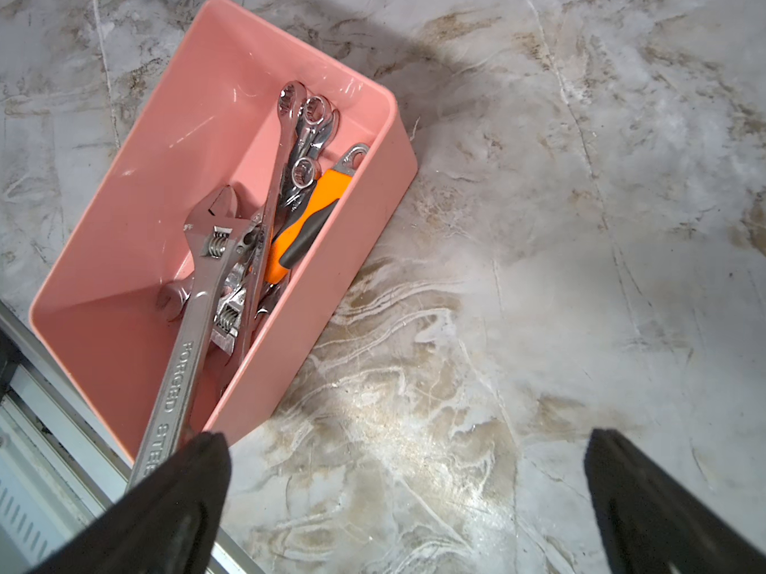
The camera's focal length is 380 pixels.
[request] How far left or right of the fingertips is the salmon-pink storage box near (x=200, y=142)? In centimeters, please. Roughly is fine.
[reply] Left: 16cm.
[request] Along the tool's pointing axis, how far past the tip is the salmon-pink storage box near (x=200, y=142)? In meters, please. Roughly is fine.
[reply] 0.21m.
